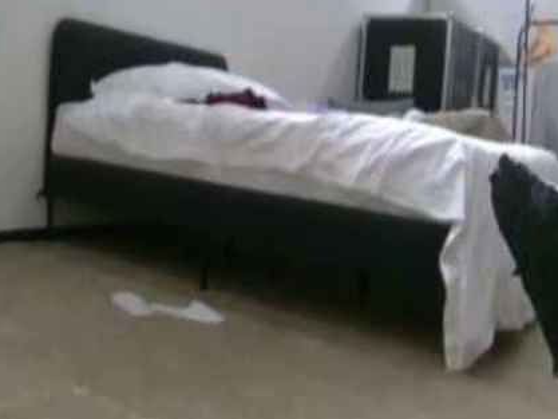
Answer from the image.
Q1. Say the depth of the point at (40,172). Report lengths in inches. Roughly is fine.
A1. 117 in

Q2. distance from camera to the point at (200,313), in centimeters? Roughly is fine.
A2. 221 cm

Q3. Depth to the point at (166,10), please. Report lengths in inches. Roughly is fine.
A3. 144 in

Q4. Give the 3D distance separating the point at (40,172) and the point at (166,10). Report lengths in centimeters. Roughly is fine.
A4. 111 cm

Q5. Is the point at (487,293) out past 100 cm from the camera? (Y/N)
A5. Y

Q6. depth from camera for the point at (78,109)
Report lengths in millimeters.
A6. 2920 mm

